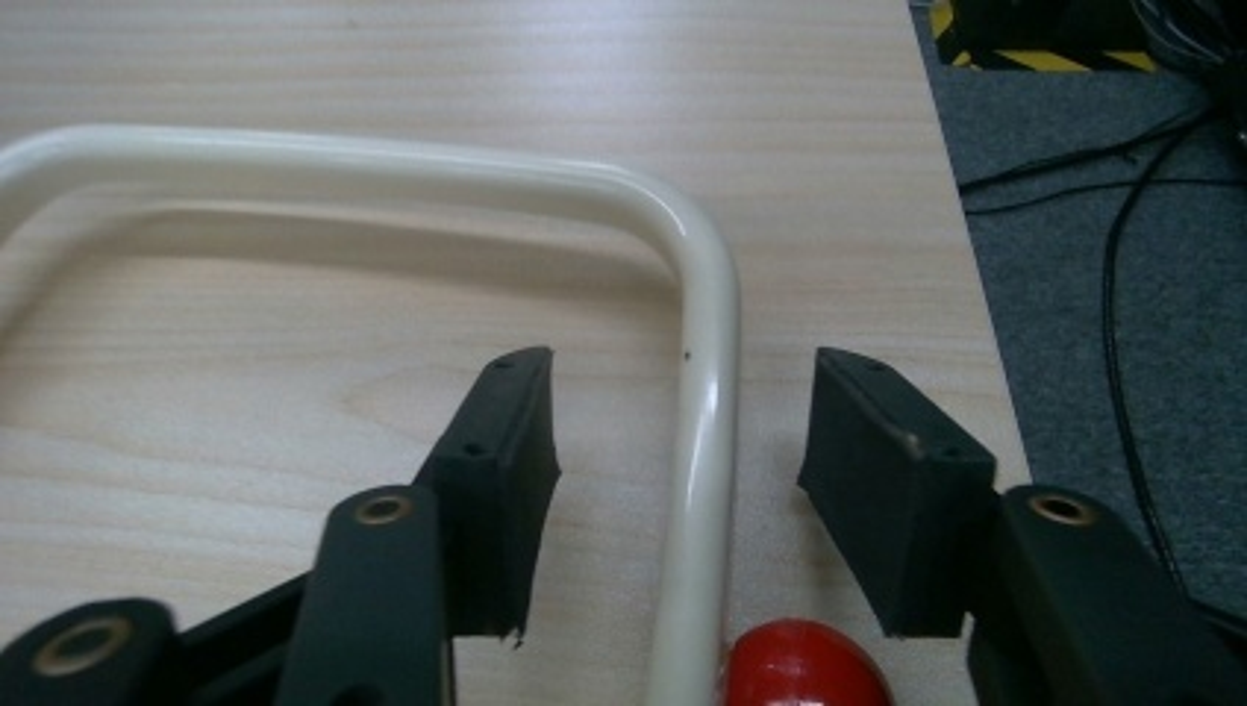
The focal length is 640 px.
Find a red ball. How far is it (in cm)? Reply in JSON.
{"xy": [801, 669], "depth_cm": 8.4}
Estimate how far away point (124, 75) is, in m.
0.178
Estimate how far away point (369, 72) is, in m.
0.174
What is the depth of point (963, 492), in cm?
6.7
